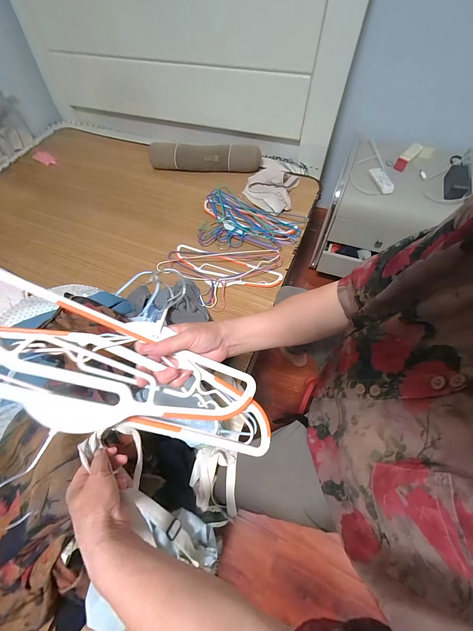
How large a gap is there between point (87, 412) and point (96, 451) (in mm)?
133

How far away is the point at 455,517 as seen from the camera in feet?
0.53

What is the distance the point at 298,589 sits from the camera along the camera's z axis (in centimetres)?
72.5

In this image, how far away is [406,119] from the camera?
1.07 m

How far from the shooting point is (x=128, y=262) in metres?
0.86

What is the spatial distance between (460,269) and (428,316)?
0.05 metres

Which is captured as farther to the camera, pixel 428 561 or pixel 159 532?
pixel 159 532

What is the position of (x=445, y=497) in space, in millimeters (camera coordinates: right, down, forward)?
(151, 131, 170)

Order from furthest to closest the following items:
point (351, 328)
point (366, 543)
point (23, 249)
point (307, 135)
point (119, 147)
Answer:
point (119, 147)
point (307, 135)
point (23, 249)
point (351, 328)
point (366, 543)

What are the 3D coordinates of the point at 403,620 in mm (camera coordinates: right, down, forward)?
(108, 197, 152)

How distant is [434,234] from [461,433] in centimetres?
19.5

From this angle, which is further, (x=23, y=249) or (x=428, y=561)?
(x=23, y=249)

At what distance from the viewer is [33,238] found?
3.058ft

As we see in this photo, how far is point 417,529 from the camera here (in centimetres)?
18.9

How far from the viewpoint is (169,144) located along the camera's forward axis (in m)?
1.04

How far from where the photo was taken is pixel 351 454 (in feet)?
0.88

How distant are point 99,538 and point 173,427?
12.4 cm

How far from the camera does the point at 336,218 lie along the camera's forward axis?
3.104 ft

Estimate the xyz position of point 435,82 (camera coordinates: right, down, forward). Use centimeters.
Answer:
(85.1, -99.7, 100.9)

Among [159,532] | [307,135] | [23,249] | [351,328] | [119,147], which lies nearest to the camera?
[351,328]

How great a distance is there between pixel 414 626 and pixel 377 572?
59 mm

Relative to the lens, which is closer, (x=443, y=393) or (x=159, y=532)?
(x=443, y=393)

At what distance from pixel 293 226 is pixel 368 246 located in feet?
1.34
